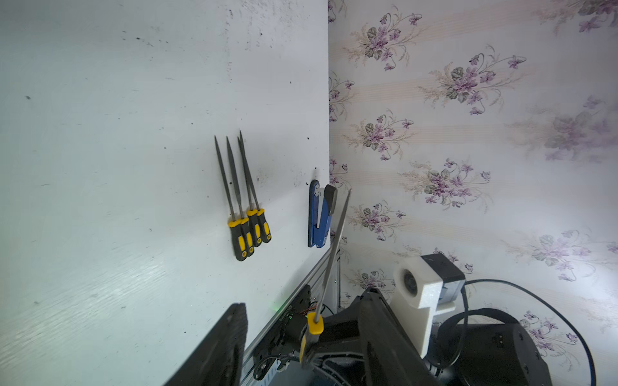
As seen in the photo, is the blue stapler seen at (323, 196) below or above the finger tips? above
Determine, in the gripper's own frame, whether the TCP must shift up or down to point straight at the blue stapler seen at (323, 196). down
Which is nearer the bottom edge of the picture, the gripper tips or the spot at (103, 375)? the spot at (103, 375)
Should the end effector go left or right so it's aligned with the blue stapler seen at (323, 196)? right
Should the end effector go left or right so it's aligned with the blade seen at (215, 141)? left
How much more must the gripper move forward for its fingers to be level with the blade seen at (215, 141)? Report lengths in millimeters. 220 mm
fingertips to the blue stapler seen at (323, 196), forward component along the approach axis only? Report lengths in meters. 0.398 m
